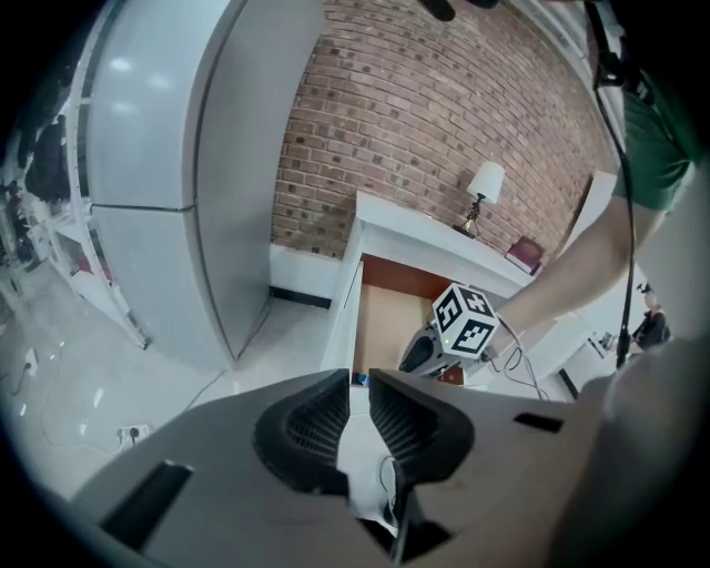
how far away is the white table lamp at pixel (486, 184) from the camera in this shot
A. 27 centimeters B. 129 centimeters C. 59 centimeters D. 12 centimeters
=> C. 59 centimeters
